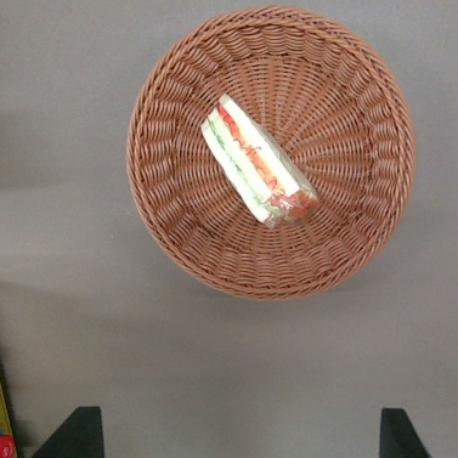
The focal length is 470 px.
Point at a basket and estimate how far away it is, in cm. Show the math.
Position in the image: (168, 227)
Opposite edges: (168, 51), (374, 256)
Apparent span = sqrt((374 - 168)^2 + (256 - 51)^2) = 291 px
Actual span ≈ 29.0 cm
Distance = focal length * actual span / apparent span = 470 * 29.0 / 291 = 46.8 cm
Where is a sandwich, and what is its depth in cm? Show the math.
Position in the image: (256, 160)
Opposite edges: (230, 183), (276, 144)
Apparent span = sqrt((276 - 230)^2 + (183 - 144)^2) = 60 px
Actual span ≈ 5.5 cm
Distance = focal length * actual span / apparent span = 470 * 5.5 / 60 = 43.1 cm
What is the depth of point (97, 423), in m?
0.146
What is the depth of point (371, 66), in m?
0.444
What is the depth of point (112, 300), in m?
0.585
